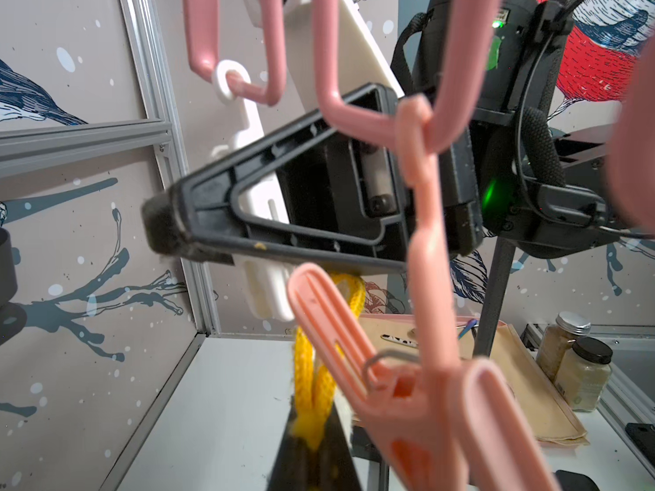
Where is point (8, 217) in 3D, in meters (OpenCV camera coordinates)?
(-0.366, -0.030, 0.314)

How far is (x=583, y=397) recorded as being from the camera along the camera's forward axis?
48.3cm

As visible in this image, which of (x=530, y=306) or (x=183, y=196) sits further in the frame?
(x=530, y=306)

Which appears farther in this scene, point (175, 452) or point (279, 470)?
point (175, 452)

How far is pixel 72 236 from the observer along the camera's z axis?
1.298 ft

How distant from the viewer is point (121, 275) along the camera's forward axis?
0.49 metres

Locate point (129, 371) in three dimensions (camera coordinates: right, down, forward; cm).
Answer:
(-34.2, 20.3, 48.9)

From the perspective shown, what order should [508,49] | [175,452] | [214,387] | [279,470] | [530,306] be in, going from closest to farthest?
[279,470], [508,49], [175,452], [214,387], [530,306]

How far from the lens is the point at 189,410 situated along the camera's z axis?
488 millimetres

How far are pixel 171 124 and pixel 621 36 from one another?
2.394 ft

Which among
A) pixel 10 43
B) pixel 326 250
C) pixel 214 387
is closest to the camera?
pixel 326 250

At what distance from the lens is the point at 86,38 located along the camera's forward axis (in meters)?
0.39

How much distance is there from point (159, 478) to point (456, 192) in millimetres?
513

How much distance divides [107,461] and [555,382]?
71.9 centimetres

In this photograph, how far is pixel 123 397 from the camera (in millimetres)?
470

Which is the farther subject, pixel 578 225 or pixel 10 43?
pixel 10 43

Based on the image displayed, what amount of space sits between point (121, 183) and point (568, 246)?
1.909 ft

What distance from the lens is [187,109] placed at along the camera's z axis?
0.53m

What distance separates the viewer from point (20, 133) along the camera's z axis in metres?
0.28

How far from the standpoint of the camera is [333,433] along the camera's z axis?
0.08 m

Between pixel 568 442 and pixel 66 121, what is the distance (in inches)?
31.69

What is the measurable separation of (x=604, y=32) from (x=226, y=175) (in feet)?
2.14

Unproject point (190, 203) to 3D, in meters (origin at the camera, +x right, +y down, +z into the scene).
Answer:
(-0.034, -0.010, 0.071)
